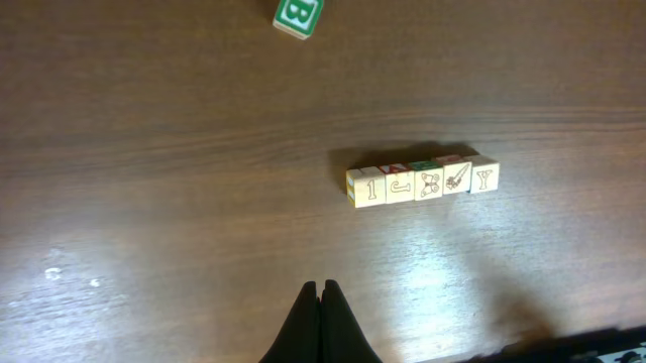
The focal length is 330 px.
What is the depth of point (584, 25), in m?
0.326
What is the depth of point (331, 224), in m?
0.344
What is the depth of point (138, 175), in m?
0.292
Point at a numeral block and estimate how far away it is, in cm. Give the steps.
Position in the image: (486, 170)
Endpoints: (481, 156), (486, 190)
Apparent size = √((486 - 481)² + (190 - 156)²) = 34 px
True size ≈ 3.6 cm
Distance from the camera = focal length × true size / apparent size = 330 × 3.6 / 34 = 34.9 cm
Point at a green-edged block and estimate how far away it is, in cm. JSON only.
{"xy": [420, 165], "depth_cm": 32.4}
